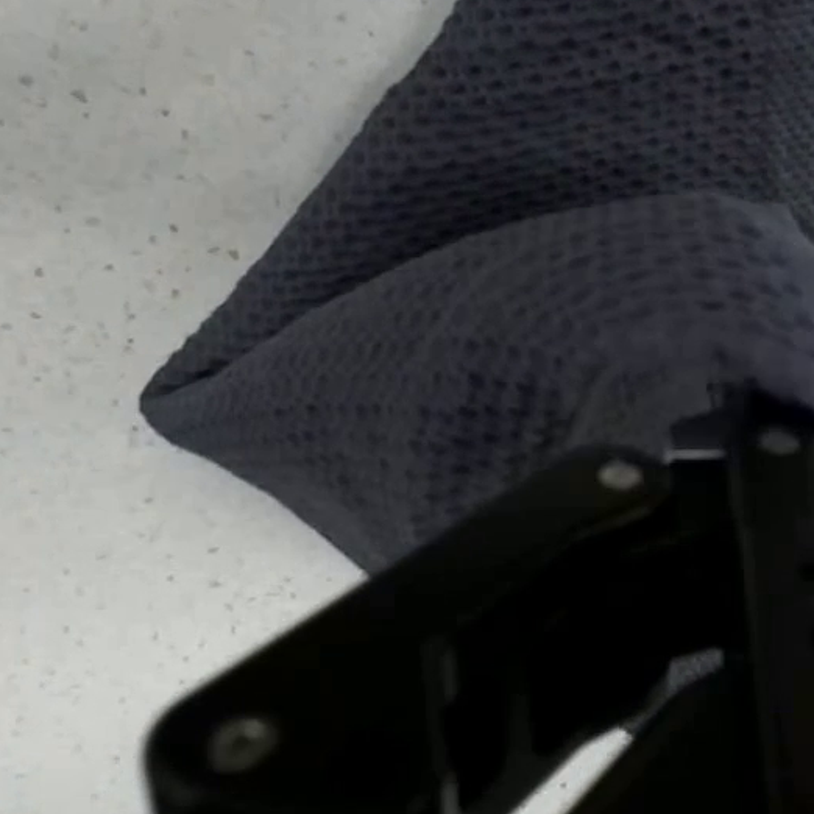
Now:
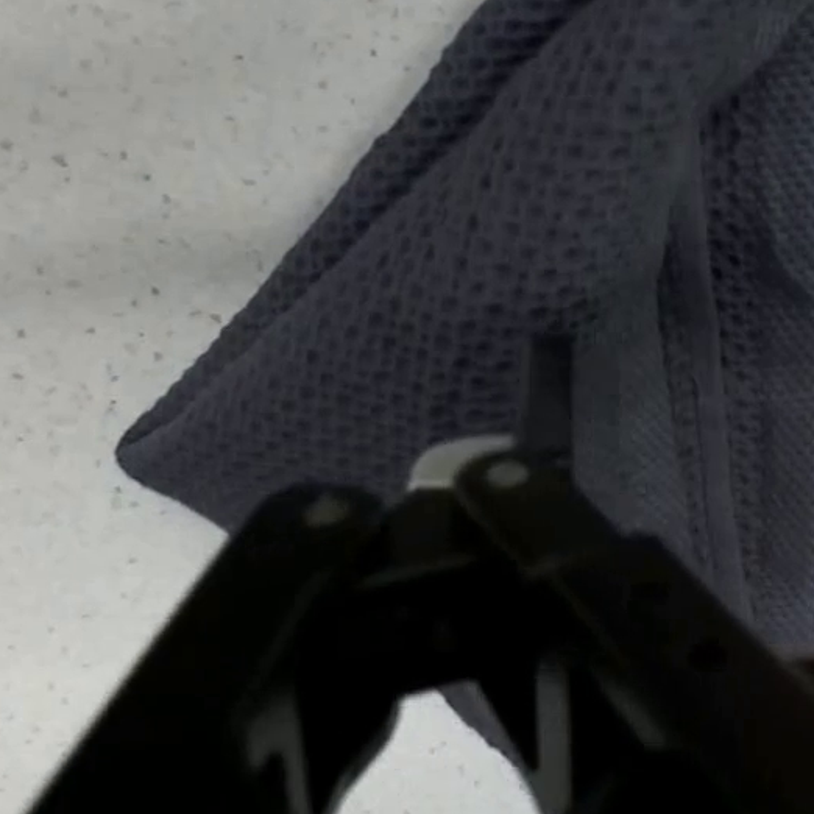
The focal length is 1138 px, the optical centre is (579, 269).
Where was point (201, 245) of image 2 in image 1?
[220, 180]
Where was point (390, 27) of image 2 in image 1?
out of view
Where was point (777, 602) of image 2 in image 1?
hidden
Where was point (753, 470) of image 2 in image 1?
hidden
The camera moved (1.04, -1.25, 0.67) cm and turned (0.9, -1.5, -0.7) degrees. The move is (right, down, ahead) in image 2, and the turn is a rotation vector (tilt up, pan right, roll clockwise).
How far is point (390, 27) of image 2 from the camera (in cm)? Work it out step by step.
Match in image 1: out of view, so can't triangulate
Estimated depth ~ 24.8 cm
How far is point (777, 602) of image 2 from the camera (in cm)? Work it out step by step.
Match in image 1: hidden, so can't triangulate
Estimated depth ~ 31.2 cm
